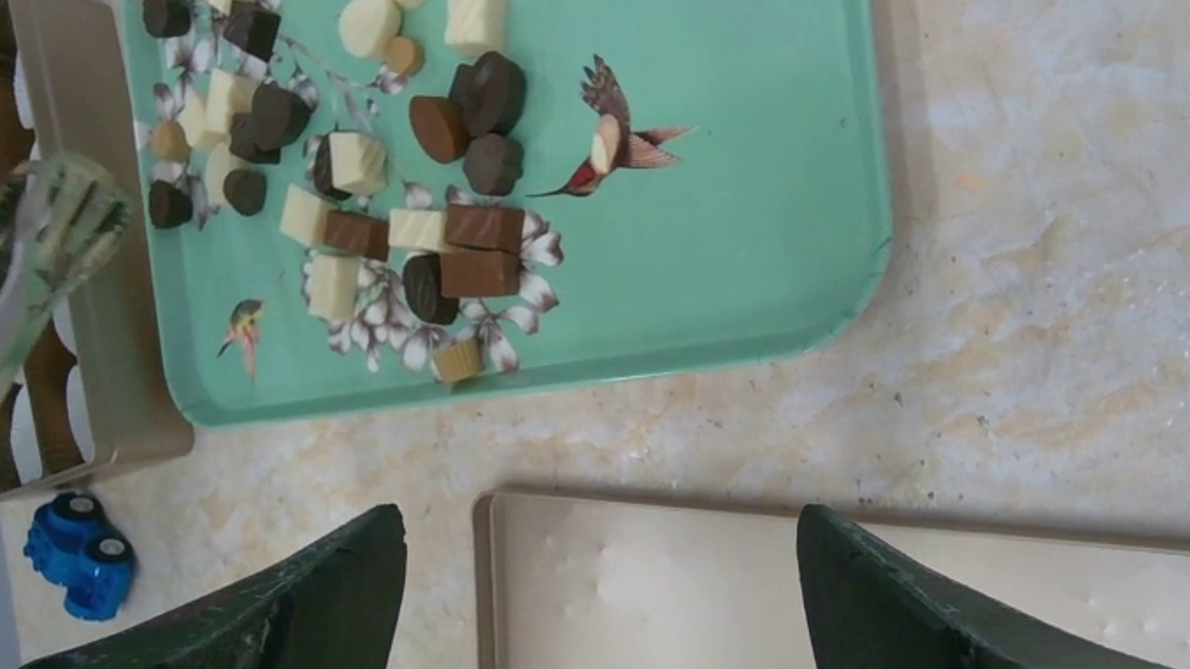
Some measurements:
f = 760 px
How long does the blue toy car measure from end to end? Measure in cm. No need to be exact. Just the number.
=> 9
Of the blue toy car and the green tray, which is a longer way from the camera?
=> blue toy car
